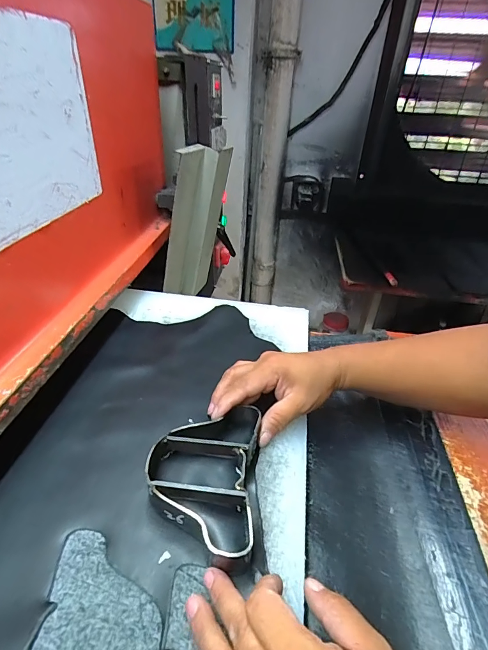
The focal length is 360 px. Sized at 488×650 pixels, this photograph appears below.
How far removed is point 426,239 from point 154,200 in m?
1.525

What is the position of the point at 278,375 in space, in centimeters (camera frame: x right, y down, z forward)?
(3.4, 5.1, 36.3)

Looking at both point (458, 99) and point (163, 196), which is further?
point (458, 99)

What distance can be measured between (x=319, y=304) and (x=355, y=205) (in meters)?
0.572

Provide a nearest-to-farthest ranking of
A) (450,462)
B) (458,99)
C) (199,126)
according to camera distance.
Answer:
(450,462), (199,126), (458,99)

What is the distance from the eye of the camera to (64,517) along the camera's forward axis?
0.966 feet

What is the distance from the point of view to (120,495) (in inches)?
12.21

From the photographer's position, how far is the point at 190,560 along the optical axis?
273 mm

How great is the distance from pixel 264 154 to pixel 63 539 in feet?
5.138

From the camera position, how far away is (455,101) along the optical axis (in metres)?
1.504

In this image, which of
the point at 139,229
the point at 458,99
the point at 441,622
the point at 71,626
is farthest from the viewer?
the point at 458,99

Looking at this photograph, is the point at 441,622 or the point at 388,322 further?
the point at 388,322

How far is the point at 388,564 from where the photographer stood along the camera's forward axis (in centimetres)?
31.0

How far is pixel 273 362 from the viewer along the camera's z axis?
0.365 metres

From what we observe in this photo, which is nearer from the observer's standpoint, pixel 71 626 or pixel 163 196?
pixel 71 626

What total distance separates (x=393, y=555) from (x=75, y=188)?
0.486m

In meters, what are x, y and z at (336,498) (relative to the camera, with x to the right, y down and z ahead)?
(0.091, 0.172, 0.360)

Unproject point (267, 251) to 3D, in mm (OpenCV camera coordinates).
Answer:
(119, -376, 1849)

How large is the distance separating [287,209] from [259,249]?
9.31 inches

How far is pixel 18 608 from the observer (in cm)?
24.1

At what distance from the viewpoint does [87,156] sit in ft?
1.388

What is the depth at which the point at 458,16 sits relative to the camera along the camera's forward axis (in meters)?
1.444

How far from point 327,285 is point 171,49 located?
1.286 metres
